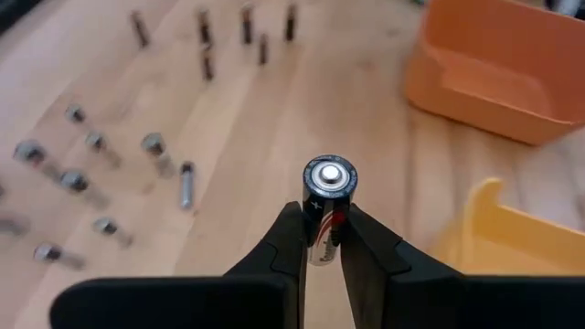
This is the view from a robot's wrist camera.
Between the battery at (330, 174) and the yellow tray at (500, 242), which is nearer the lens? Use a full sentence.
Of the yellow tray at (500, 242) and the battery at (330, 174), the camera is closer to the battery.

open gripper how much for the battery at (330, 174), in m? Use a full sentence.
A grasp on the battery at (330, 174) requires a jaw opening of about 0.013 m.

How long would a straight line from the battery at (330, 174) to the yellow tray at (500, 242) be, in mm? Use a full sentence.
The distance separating the battery at (330, 174) and the yellow tray at (500, 242) is roughly 267 mm.

